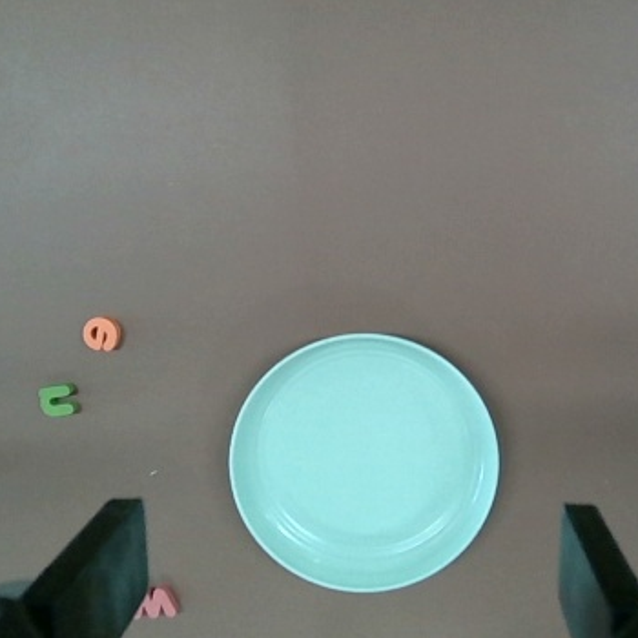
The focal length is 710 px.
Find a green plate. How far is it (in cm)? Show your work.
Location: (367, 463)
Opposite edges: (228, 463), (500, 463)
Apparent size = 500 - 228 = 272 px
Actual size ~ 19.9 cm
Depth = focal length * actual size / apparent size = 710 * 19.9 / 272 = 51.9 cm
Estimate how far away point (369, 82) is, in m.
0.51
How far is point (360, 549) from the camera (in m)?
0.54
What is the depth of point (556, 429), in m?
0.54
